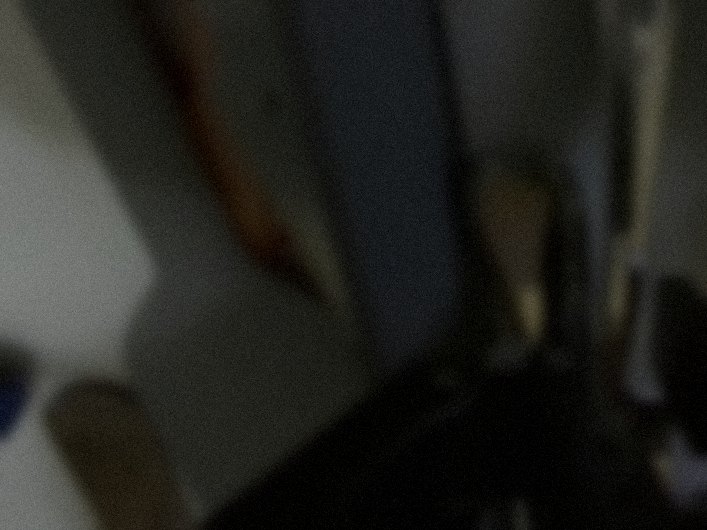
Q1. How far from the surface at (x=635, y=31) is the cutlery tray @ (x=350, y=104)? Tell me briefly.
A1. About 2.4 inches.

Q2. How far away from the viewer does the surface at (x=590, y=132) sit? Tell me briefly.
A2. The camera is 6.2 inches from the surface at (x=590, y=132).

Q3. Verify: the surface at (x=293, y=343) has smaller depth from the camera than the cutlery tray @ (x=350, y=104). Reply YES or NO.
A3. NO

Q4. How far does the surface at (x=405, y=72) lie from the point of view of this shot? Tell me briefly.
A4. Estimated at 5.3 inches.

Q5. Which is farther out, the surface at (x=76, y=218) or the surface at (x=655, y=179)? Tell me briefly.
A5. The surface at (x=76, y=218) is further away.

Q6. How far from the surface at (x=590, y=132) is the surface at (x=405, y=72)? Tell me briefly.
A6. Close to 1.8 inches.

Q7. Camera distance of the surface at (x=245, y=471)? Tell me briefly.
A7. The surface at (x=245, y=471) sits about 8.2 inches away.

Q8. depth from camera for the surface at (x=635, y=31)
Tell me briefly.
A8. Approximately 5.5 inches.

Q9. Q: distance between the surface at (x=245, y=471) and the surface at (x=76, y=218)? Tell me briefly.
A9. ~3.0 inches

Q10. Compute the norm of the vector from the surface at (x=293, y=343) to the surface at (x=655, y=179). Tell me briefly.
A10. Around 3.5 inches.

